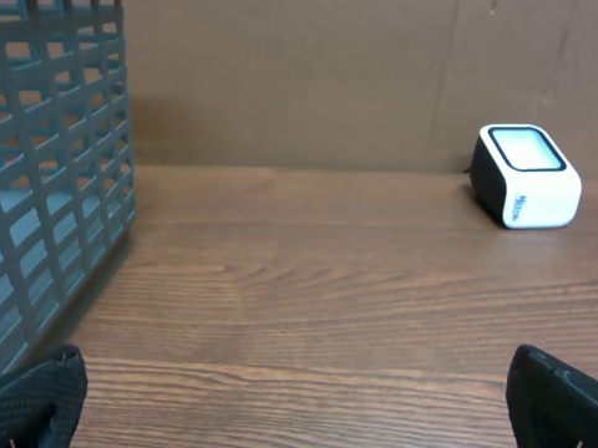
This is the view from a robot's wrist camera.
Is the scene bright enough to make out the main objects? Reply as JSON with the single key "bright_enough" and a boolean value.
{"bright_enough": true}
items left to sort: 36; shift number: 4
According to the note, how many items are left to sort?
There are 36 items left to sort.
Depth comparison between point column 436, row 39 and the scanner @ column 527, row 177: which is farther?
point column 436, row 39
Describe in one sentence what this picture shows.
A wooden surface holds a blue-grey lattice-sided basket on the left and a small white and black device on the right, with dark gripper tips at the lower corners.
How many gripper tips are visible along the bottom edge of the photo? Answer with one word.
Two
